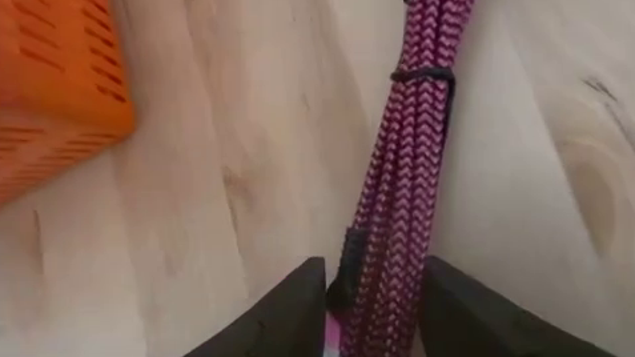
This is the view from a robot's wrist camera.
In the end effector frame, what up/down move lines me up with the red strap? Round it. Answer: Up by 2 cm
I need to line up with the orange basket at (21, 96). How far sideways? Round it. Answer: Left by 9 cm
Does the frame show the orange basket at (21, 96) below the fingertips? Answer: No
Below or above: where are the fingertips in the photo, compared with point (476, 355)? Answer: Above
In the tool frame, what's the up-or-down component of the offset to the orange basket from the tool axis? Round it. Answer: Up by 4 cm
